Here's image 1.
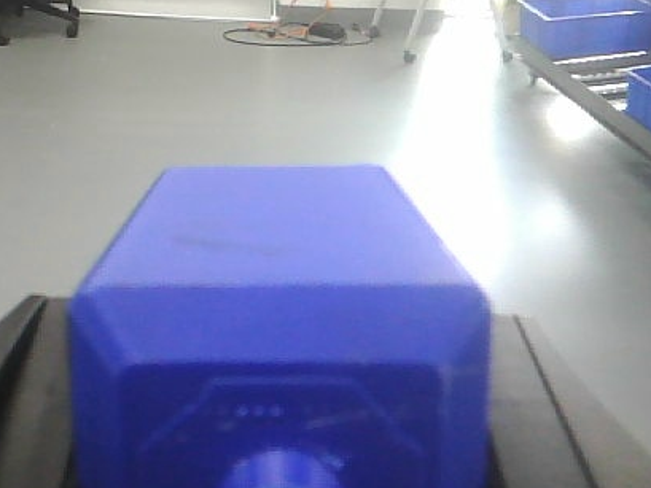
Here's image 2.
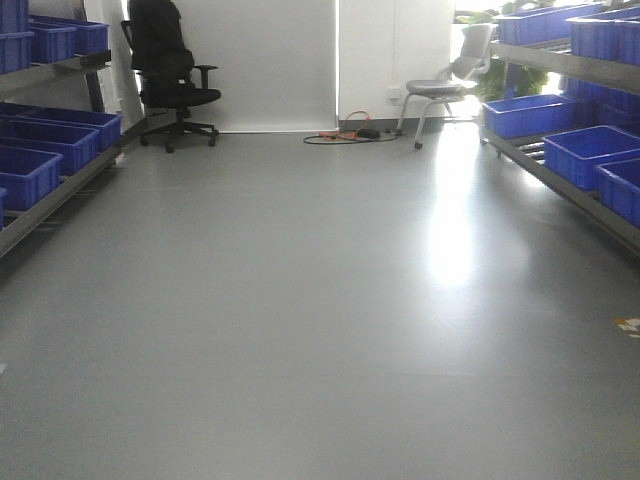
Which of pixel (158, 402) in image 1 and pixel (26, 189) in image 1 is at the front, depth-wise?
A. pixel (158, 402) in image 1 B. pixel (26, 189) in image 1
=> A. pixel (158, 402) in image 1
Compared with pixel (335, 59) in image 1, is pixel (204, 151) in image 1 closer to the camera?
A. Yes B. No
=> A. Yes
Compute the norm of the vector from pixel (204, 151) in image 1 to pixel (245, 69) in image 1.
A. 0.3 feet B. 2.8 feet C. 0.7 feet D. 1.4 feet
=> B. 2.8 feet
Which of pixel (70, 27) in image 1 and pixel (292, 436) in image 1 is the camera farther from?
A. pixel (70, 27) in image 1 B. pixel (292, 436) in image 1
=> A. pixel (70, 27) in image 1
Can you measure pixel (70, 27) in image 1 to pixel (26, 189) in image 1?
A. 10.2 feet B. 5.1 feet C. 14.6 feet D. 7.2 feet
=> B. 5.1 feet
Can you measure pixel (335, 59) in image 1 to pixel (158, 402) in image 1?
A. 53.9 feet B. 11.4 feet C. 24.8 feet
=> B. 11.4 feet
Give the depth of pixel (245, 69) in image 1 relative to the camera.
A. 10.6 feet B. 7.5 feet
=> A. 10.6 feet
